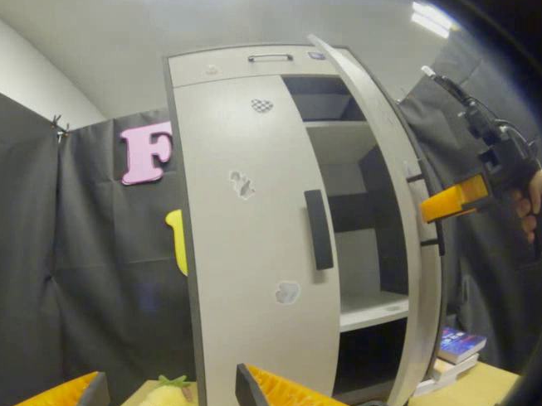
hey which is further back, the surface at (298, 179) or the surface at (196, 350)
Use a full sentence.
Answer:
Given the surface at (298, 179) and the surface at (196, 350), the farther one from the lens is the surface at (298, 179).
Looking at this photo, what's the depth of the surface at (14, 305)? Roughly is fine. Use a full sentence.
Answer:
The surface at (14, 305) is at a depth of 529 mm.
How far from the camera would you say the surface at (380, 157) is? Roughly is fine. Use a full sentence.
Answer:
The z-distance from the camera to the surface at (380, 157) is 706 mm.
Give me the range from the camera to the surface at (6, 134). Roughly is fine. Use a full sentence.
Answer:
In camera coordinates, the surface at (6, 134) has a depth of 653 mm.
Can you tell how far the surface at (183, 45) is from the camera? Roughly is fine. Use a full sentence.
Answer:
The surface at (183, 45) has a depth from the camera of 1911 mm.
